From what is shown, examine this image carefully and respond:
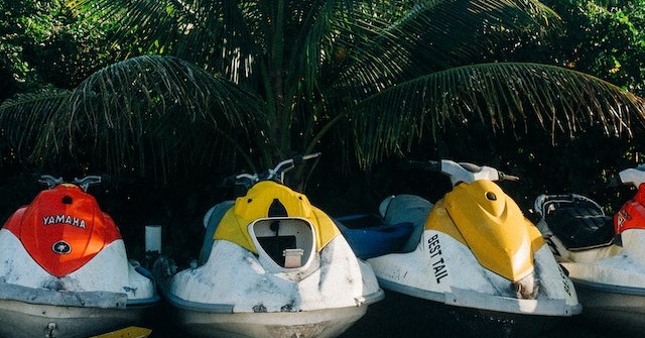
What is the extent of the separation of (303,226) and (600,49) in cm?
410

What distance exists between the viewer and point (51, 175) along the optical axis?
8599mm

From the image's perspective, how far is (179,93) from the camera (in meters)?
7.38

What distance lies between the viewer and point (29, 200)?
30.6 feet

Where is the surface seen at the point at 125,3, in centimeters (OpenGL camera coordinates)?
(-171, 144, -875)

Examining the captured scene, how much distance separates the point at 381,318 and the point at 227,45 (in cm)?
272

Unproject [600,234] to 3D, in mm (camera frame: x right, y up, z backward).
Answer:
(2092, -492, -7597)

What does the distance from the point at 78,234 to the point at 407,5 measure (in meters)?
3.84

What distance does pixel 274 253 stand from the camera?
739 centimetres

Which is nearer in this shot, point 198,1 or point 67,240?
point 67,240

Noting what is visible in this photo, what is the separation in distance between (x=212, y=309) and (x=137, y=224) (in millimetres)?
3203

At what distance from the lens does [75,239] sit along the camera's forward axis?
7013 mm

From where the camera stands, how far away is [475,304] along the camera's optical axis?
265 inches

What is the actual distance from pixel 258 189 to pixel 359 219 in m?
1.72

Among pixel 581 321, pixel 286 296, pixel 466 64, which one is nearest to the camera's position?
pixel 286 296

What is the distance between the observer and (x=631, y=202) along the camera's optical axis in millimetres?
7366

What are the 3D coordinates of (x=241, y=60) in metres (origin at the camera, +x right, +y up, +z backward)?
(-0.72, 0.97, -8.98)

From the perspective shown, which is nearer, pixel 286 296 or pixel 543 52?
pixel 286 296

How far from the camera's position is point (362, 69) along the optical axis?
8881 mm

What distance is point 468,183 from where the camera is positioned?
24.0ft

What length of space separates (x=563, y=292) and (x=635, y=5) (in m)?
4.73

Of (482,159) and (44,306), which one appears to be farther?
(482,159)

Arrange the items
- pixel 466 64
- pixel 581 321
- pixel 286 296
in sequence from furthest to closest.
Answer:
pixel 466 64 → pixel 581 321 → pixel 286 296
